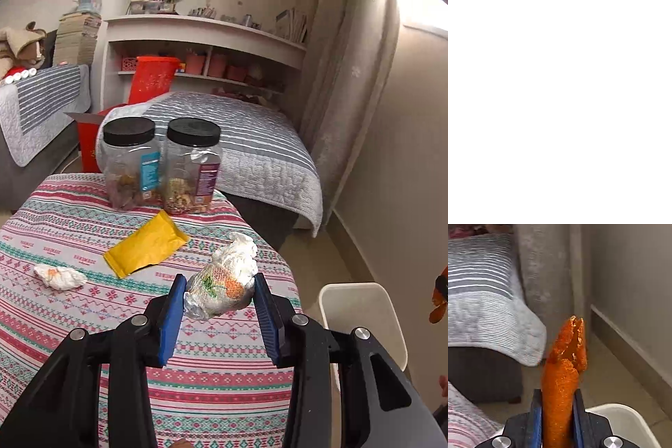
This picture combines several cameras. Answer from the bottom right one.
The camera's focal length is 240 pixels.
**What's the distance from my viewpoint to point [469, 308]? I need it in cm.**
44.7 centimeters

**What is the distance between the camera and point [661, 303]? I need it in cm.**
58.8 centimeters

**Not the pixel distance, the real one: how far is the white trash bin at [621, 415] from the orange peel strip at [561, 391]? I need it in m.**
0.269 meters

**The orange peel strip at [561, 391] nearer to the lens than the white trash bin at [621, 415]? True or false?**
true

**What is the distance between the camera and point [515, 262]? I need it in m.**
0.658 meters

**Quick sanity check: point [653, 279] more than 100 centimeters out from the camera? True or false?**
false

